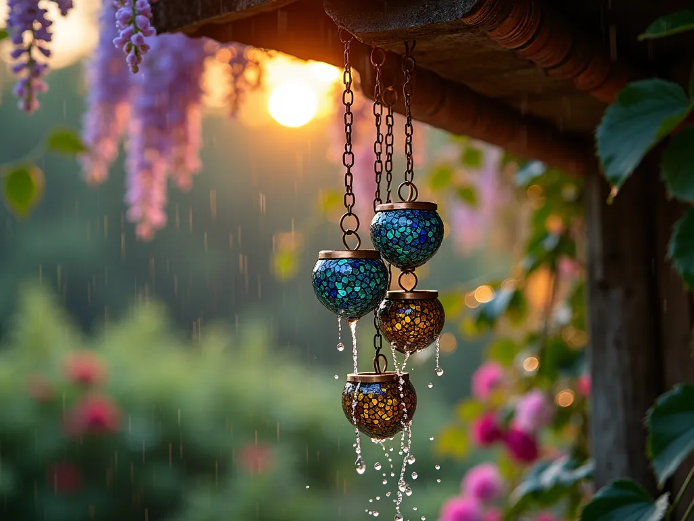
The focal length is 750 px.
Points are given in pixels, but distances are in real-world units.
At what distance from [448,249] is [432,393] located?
1.18 metres

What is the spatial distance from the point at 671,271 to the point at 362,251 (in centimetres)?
80

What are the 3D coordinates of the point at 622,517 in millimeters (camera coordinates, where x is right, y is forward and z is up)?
(310, 844, -289)

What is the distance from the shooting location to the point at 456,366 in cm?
520

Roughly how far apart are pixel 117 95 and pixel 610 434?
1150 millimetres

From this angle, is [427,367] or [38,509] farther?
[427,367]

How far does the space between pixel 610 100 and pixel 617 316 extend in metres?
0.48

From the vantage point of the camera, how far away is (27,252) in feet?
14.3

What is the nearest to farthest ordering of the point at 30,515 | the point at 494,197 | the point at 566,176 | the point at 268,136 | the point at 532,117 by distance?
the point at 532,117 < the point at 566,176 < the point at 494,197 < the point at 30,515 < the point at 268,136

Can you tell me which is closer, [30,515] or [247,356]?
[30,515]

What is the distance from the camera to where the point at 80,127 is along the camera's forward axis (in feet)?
14.6

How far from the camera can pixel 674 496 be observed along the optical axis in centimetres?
123

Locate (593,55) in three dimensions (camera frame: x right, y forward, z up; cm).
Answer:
(28, 86, 23)

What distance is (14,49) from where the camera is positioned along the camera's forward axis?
2.65 feet

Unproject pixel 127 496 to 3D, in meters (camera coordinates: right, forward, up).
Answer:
(-0.89, 3.04, -0.95)

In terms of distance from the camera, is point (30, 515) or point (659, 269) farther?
point (30, 515)

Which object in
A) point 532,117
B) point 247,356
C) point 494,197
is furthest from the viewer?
point 247,356

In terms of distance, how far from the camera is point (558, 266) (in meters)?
1.66

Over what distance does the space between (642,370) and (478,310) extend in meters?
0.45

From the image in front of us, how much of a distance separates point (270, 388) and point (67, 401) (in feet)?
3.34

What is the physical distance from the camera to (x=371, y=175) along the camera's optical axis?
1981mm

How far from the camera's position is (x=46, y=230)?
14.8ft

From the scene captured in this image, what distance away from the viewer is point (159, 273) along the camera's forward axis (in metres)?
4.82
